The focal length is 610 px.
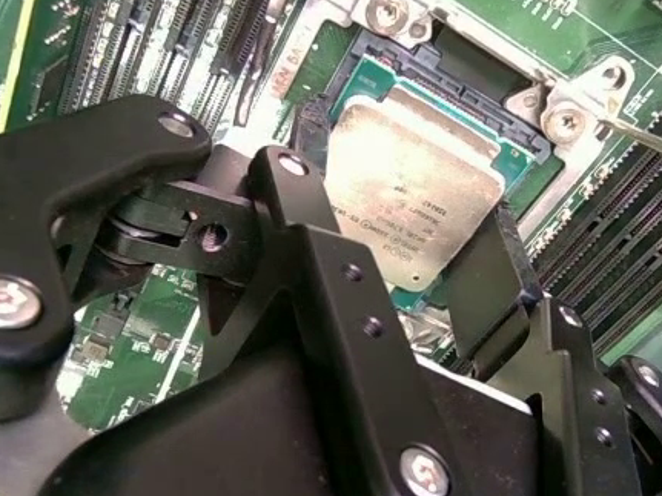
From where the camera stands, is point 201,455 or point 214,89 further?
point 214,89

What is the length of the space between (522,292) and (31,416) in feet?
0.309

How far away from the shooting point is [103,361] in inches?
7.47

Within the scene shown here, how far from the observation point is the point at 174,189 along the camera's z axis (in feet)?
0.349

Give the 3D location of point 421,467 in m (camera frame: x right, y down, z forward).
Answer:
(0.010, 0.024, 0.066)

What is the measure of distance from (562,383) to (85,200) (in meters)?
0.079

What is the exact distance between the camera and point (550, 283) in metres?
0.163

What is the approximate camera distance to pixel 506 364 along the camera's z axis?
4.69 inches

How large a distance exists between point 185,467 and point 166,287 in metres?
0.116

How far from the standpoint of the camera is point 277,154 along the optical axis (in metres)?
0.117

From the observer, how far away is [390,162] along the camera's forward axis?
13.7cm

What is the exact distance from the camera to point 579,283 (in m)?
0.162

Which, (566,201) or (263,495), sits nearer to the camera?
(263,495)

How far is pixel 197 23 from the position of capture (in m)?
0.131

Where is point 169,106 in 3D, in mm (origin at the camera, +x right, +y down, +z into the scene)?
(-29, -26, 115)

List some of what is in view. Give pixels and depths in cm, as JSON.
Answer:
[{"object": "cpu", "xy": [409, 180], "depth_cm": 14.0}]

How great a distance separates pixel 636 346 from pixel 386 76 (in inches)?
4.35

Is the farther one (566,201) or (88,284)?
(566,201)
